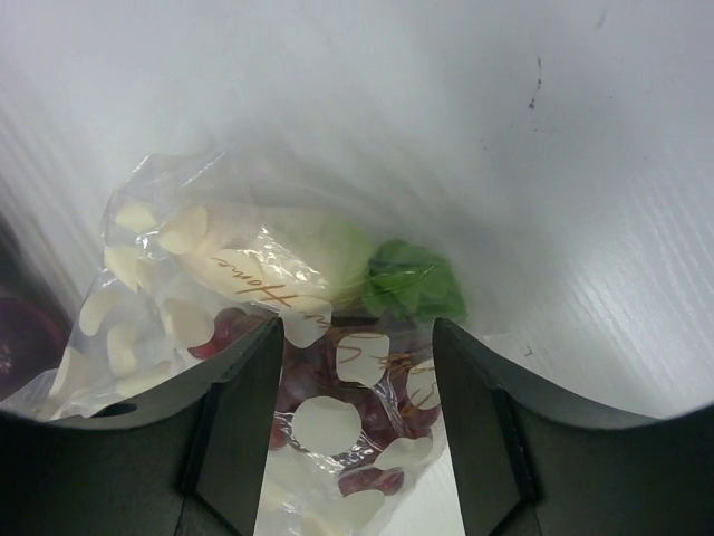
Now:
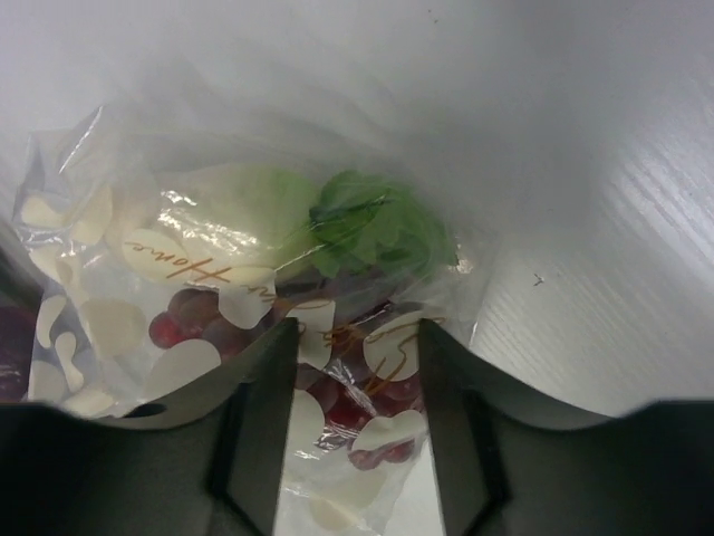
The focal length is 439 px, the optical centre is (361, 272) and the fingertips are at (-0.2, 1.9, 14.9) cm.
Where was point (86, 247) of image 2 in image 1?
[170, 254]
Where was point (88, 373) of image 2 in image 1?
[142, 361]
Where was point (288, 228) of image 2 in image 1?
[352, 272]
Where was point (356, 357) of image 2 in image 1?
[401, 383]
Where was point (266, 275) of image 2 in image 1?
[324, 306]
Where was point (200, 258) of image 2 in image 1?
[273, 283]
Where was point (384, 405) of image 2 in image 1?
[409, 429]
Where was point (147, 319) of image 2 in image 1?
[213, 325]
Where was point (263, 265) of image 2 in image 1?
[324, 298]
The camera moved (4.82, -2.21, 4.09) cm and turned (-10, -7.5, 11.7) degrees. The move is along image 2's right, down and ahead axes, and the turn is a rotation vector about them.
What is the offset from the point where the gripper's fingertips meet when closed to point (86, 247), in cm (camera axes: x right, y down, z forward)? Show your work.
In image 1: (170, 254)
Lens distortion: small
With the camera's turn undone = (170, 254) rotated by (10, 7.5, -11.7) degrees = (225, 212)
Parallax in x = 225 − 86 = 139 px
Pixels from centre = 225 − 361 = -136 px
Depth = (focal length × move right − pixels from centre × move ahead) / parallax = (439 × 4.82 − (-136) × 4.09) / 139 = (2115.98 − (-556.24)) / 139 = 2672.22 / 139 = 19.2 cm
Right of the camera ≈ -12.2 cm
Down from the camera ≈ -1.1 cm
From the fingertips = (right, down, depth) − fingertips = (-12.2, -1.1, 19.2) − (-0.2, 1.9, 14.9) = (-12.0, -3.0, 4.3) cm
Between the fingers? no
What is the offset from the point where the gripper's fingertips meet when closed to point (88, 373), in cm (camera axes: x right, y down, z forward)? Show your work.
In image 1: (142, 361)
Lens distortion: small
With the camera's turn undone = (142, 361) rotated by (10, 7.5, -11.7) degrees = (227, 315)
Parallax in x = 227 − 88 = 139 px
Pixels from centre = 227 − 361 = -134 px
Depth = (focal length × move right − pixels from centre × move ahead) / parallax = (439 × 4.82 − (-134) × 4.09) / 139 = (2115.98 − (-548.06)) / 139 = 2664.04 / 139 = 19.2 cm
Right of the camera ≈ -12.1 cm
Down from the camera ≈ 4.5 cm
From the fingertips = (right, down, depth) − fingertips = (-12.1, 4.5, 19.2) − (-0.2, 1.9, 14.9) = (-11.9, 2.6, 4.3) cm
Between the fingers? no
